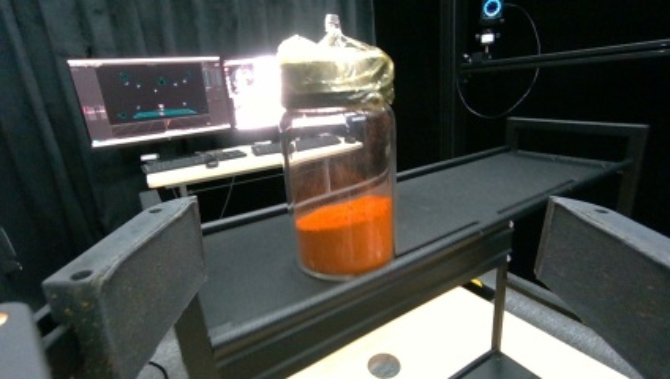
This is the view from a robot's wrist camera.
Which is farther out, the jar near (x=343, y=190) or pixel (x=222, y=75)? pixel (x=222, y=75)
